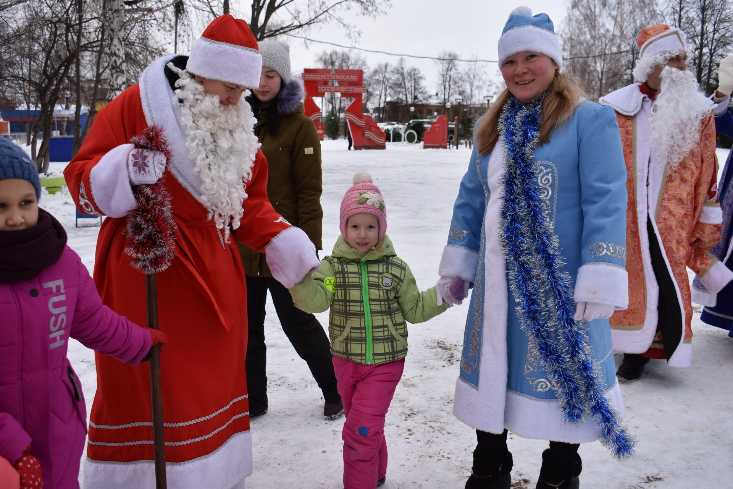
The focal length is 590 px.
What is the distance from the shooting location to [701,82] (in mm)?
26828

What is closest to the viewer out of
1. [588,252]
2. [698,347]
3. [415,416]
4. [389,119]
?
[588,252]

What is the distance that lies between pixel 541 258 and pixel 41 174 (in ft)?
61.0

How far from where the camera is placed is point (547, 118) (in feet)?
7.20

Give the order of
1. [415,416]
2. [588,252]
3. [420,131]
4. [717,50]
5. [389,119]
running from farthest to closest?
[389,119], [420,131], [717,50], [415,416], [588,252]

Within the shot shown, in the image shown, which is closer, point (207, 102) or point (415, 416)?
point (207, 102)

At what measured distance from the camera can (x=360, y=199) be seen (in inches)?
100

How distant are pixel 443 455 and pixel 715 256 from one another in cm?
251

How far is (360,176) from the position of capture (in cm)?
287

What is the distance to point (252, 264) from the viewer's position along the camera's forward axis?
315 centimetres

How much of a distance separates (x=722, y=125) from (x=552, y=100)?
2.80m

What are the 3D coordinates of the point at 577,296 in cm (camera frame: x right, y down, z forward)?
(74, 18, 208)

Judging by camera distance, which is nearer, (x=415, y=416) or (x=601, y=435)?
(x=601, y=435)

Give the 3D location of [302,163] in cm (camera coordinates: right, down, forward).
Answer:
(-35, -44, 325)

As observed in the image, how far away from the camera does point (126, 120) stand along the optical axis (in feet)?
7.06

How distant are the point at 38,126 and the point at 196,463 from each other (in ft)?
60.0

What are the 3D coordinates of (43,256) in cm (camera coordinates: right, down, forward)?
(-89, 3, 163)

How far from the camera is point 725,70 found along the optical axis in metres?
3.98

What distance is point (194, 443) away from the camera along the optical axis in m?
2.14

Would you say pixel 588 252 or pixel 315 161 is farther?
pixel 315 161

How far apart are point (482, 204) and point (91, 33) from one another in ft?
51.4

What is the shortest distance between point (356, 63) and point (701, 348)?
62.2m

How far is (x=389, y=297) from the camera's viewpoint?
8.40ft
